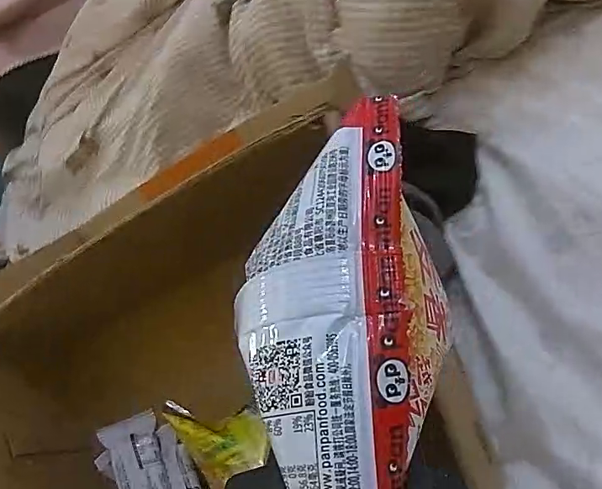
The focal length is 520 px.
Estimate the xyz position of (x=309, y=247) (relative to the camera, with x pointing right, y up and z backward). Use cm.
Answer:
(0.2, -0.1, -10.1)

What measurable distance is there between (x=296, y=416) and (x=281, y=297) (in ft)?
0.07

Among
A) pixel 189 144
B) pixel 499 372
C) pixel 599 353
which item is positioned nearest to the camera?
pixel 599 353

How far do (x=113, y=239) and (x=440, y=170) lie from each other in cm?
21.4

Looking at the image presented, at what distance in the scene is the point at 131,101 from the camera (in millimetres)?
578

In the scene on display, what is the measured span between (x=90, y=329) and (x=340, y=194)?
303 mm

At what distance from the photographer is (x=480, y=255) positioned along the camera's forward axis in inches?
11.91

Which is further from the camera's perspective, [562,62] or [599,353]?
[562,62]

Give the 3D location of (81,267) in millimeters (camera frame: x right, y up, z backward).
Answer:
(-119, -10, -262)

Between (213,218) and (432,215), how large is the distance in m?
0.14

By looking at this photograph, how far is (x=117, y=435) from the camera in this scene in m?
0.32

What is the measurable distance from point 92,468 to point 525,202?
35.3 cm

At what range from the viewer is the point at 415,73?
38.2 centimetres

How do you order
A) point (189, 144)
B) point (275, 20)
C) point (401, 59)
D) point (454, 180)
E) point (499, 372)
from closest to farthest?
point (499, 372)
point (454, 180)
point (401, 59)
point (275, 20)
point (189, 144)

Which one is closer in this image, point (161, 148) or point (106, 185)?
point (161, 148)

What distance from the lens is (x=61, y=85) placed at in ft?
2.23

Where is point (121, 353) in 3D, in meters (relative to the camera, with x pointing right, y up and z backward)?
(-0.129, -0.075, -0.350)

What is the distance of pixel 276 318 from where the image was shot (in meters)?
0.10

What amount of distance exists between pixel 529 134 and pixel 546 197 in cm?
6.2

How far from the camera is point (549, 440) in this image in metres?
0.22

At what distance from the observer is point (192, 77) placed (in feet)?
1.68

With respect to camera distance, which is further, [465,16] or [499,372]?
[465,16]

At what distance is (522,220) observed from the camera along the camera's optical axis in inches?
11.58
